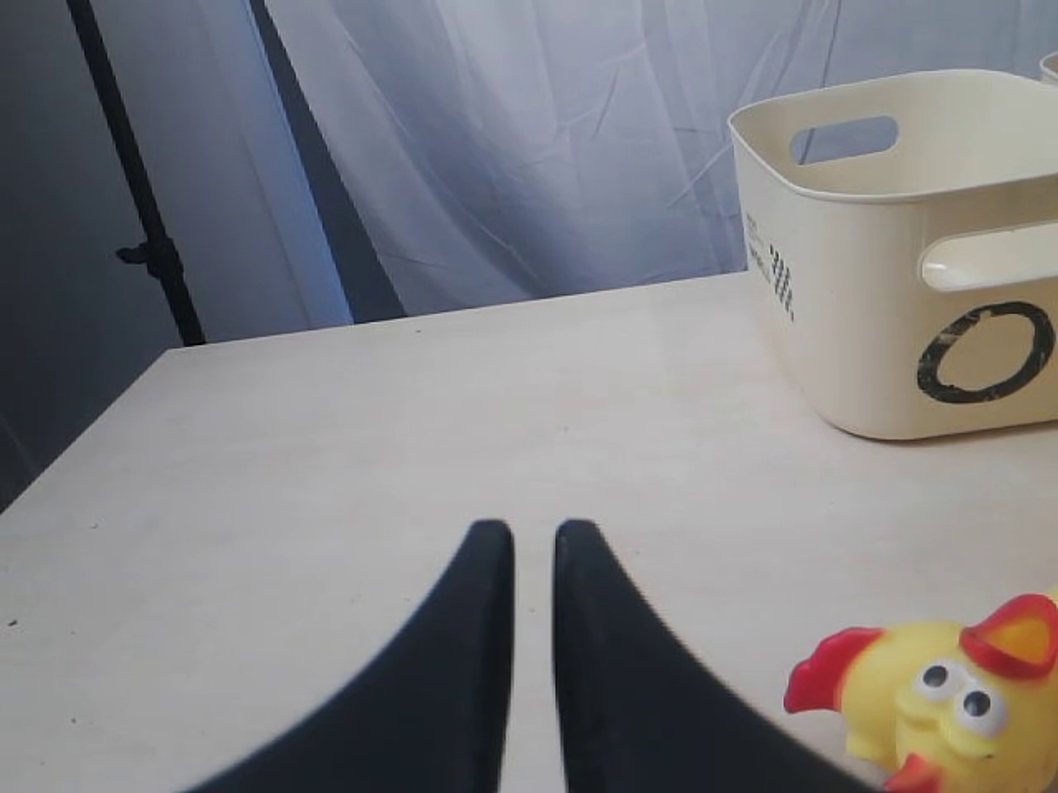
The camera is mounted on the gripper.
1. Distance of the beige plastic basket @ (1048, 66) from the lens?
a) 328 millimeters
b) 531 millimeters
b) 531 millimeters
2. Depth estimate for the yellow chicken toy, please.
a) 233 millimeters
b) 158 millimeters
a) 233 millimeters
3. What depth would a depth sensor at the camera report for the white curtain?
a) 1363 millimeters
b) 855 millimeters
b) 855 millimeters
